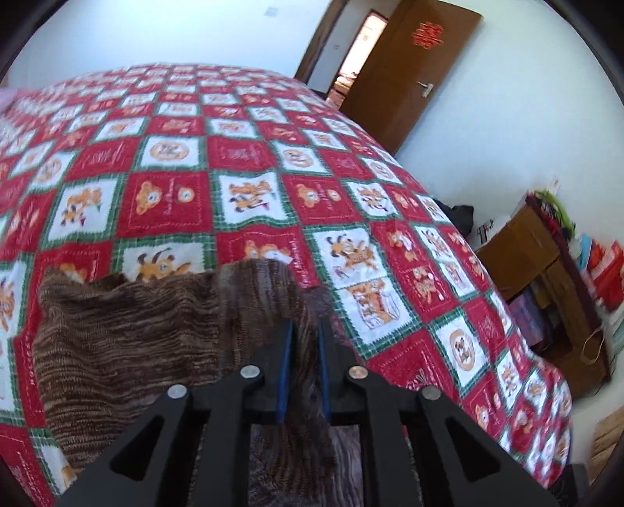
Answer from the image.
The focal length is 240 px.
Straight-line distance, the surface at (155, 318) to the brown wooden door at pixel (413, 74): 97.0 inches.
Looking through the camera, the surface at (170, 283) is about 5.6 inches away.
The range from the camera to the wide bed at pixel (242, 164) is 11.0 inches.
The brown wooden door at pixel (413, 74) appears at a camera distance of 57.8 inches.
